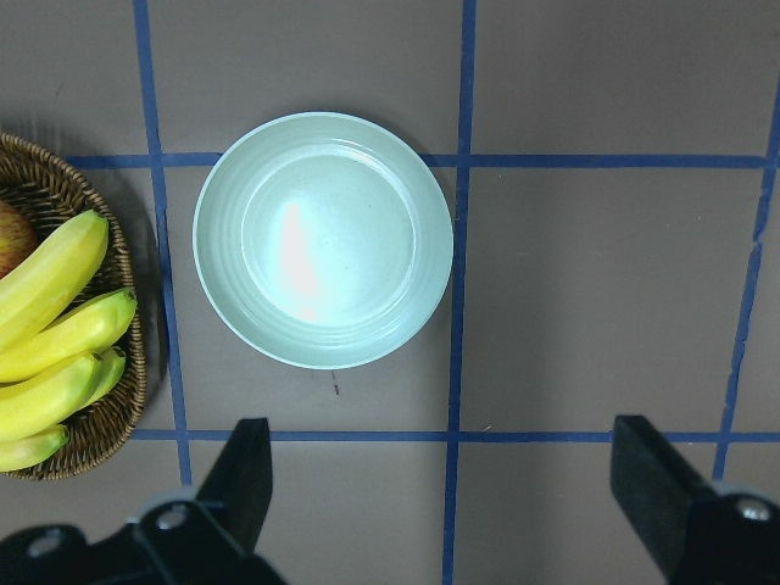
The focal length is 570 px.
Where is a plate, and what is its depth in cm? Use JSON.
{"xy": [323, 226], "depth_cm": 45.0}
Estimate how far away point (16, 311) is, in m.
0.389
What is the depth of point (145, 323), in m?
0.478
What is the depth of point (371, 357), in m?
0.455
